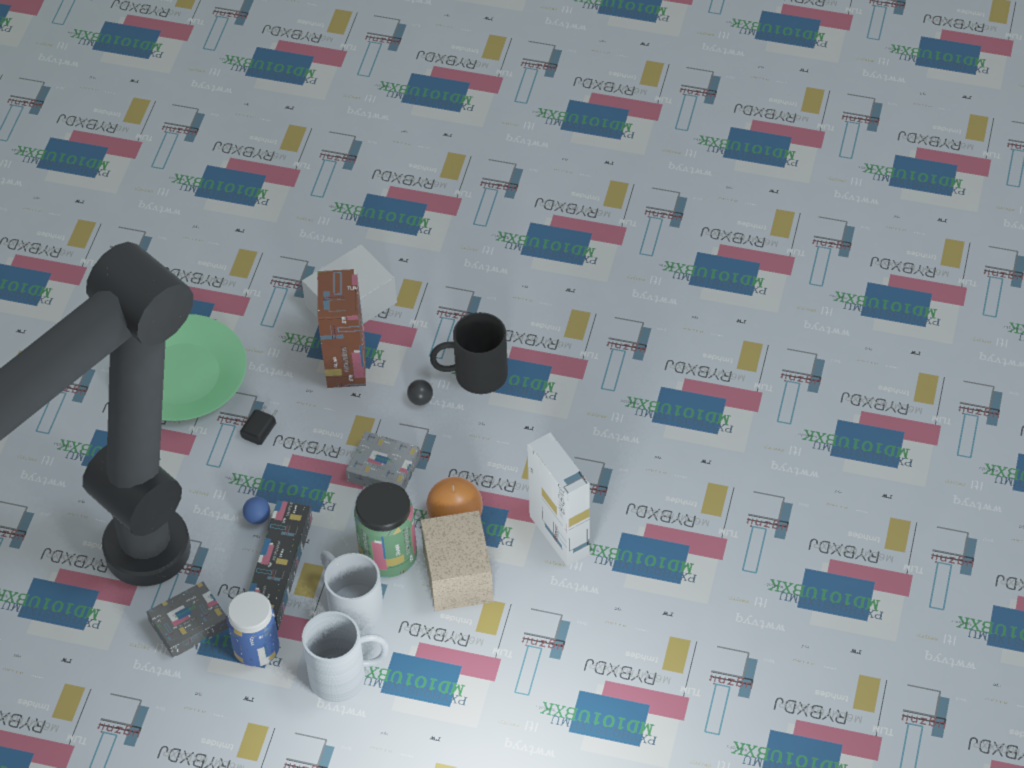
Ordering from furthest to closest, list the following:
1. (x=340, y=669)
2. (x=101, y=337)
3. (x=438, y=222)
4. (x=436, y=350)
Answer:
(x=438, y=222) → (x=436, y=350) → (x=340, y=669) → (x=101, y=337)

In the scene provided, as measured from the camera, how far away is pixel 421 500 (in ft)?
12.415

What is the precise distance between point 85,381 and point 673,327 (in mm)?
887

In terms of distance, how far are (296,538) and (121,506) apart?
0.273m

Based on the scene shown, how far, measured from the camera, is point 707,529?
3743 millimetres

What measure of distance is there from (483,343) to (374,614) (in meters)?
0.492

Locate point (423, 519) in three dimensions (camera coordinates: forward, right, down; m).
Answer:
(3.670, -0.124, 0.190)

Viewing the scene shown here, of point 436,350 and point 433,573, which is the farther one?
point 436,350

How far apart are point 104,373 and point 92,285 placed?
60.9 cm

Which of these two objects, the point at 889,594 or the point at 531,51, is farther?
the point at 531,51

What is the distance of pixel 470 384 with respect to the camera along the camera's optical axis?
12.731 feet

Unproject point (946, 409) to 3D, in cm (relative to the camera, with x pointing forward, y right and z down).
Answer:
(385.8, 63.9, 3.8)

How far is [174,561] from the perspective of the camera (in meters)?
3.693

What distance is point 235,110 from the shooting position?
13.925ft

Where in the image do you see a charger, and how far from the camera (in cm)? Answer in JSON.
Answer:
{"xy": [258, 426], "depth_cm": 384.1}

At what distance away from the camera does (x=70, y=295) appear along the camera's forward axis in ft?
13.204

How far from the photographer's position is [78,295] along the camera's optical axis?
4.024 m

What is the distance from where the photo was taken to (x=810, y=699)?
3575mm
